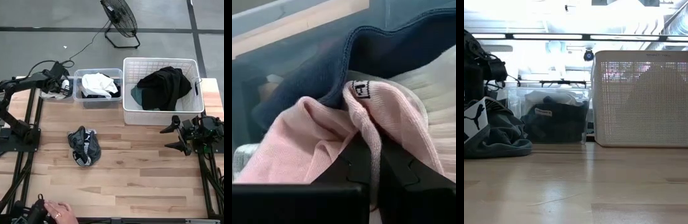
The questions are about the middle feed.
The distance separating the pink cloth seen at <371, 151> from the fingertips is 2.6cm.
